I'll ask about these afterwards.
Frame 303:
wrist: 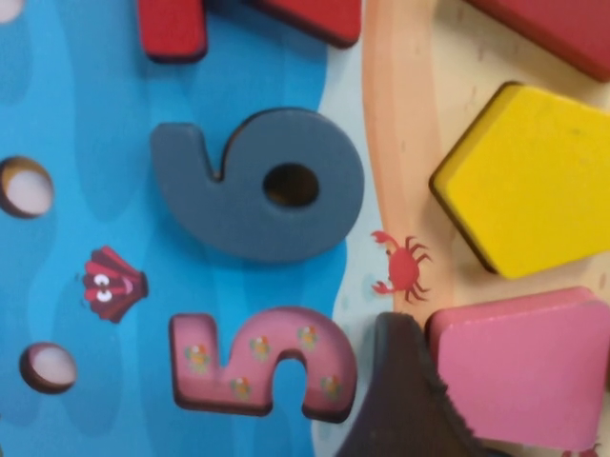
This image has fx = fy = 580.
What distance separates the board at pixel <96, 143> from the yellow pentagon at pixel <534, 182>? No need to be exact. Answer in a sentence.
The estimated distance from the yellow pentagon at pixel <534, 182> to the board at pixel <96, 143> is 8 cm.
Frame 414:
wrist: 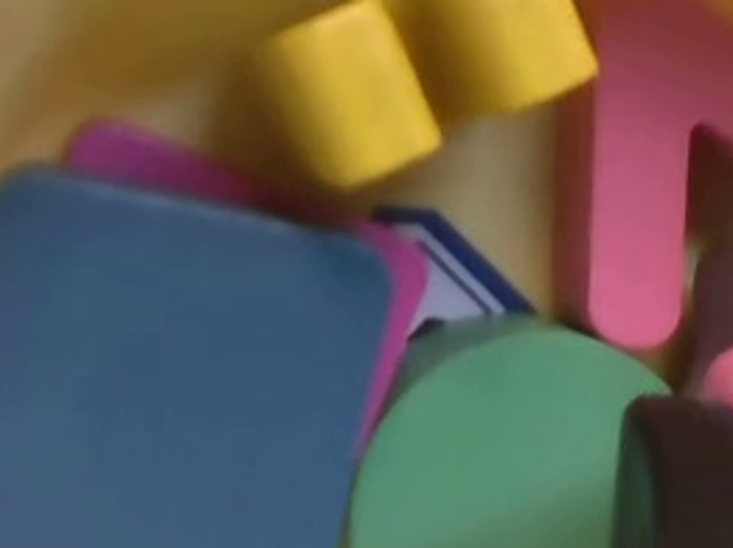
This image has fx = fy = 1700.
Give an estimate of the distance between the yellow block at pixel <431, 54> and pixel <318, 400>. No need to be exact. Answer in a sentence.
A straight line from the yellow block at pixel <431, 54> to pixel <318, 400> would be 3 cm long.
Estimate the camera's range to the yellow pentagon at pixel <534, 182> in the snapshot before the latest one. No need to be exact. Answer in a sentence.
The z-distance from the camera to the yellow pentagon at pixel <534, 182> in the snapshot before the latest one is 11 cm.
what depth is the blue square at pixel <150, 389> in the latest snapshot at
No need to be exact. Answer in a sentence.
Seen from the camera, the blue square at pixel <150, 389> in the latest snapshot lies at a depth of 13 cm.
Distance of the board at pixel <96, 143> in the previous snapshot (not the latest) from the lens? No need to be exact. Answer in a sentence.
In camera coordinates, the board at pixel <96, 143> in the previous snapshot (not the latest) has a depth of 11 cm.
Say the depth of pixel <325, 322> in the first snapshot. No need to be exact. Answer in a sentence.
The z-distance from the camera to pixel <325, 322> in the first snapshot is 12 cm.
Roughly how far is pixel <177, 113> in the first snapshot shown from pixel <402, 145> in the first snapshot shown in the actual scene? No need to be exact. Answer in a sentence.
In the real scene, pixel <177, 113> in the first snapshot shown and pixel <402, 145> in the first snapshot shown are separated by 4 cm, point to point.
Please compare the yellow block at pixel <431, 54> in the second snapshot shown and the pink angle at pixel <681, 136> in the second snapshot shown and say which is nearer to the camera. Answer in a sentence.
Of the yellow block at pixel <431, 54> in the second snapshot shown and the pink angle at pixel <681, 136> in the second snapshot shown, nearest the camera position is the yellow block.
